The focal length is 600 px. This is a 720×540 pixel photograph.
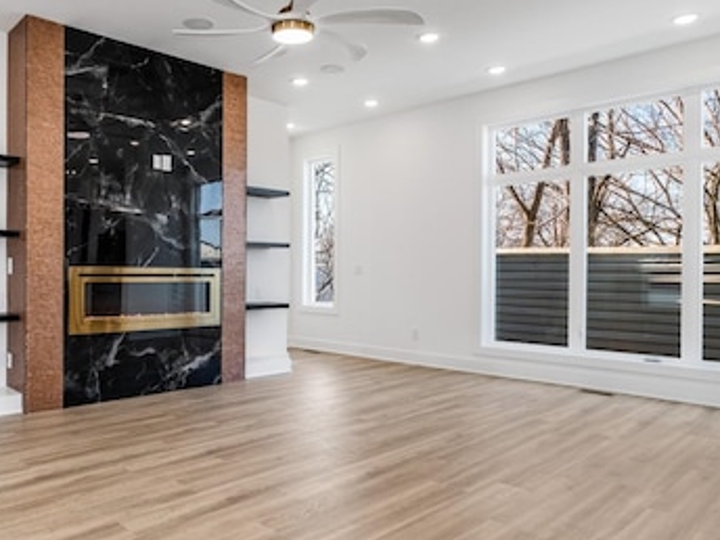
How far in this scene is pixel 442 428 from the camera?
4.56 m

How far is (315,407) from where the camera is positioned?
5066 mm

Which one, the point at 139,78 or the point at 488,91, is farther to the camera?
the point at 488,91

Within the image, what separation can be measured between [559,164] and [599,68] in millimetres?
977

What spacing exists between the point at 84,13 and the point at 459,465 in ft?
13.7

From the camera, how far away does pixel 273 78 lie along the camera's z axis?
621cm

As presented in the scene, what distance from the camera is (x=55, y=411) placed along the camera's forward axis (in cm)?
444

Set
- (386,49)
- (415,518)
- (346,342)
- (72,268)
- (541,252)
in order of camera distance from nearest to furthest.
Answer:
(415,518) → (72,268) → (386,49) → (541,252) → (346,342)

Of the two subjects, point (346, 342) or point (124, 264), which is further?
point (346, 342)

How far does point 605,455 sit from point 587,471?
1.44 feet

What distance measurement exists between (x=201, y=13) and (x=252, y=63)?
3.66ft

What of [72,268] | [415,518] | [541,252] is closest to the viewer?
[415,518]

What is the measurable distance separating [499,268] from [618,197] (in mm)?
1379

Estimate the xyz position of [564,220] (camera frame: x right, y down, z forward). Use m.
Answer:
(2.06, -0.51, 6.81)

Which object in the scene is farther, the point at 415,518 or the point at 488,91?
the point at 488,91

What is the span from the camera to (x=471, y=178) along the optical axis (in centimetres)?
721

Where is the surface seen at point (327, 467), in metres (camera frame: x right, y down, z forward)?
(-0.21, 1.14, 3.49)

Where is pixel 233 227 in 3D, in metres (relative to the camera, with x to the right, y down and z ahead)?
(-1.30, -0.43, 5.96)

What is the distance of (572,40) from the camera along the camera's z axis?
18.6ft

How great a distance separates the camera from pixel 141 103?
5.17 meters

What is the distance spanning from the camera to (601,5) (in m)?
4.95

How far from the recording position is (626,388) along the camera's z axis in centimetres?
620

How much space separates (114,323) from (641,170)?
5.12 m
